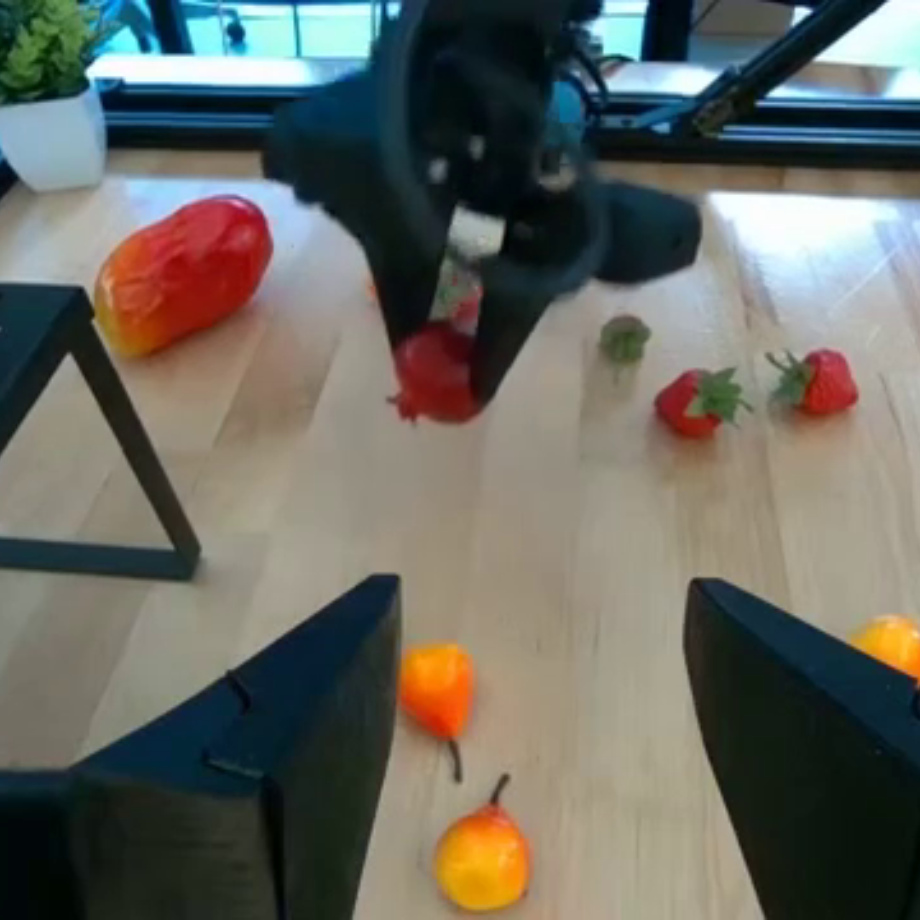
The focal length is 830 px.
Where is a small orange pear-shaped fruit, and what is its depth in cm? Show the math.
Location: (484, 852)
Edges: (434, 862), (522, 835)
Apparent span = √((522 − 434)² + (862 − 835)²) = 92 px
Actual span ≈ 3.0 cm
Distance = focal length × actual span ÷ apparent span = 830 × 3.0 ÷ 92 = 27.1 cm
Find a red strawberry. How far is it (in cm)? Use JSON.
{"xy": [819, 392], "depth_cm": 41.8}
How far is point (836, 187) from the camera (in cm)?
58.4
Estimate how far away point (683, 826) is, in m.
0.29
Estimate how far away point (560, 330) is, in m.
0.48
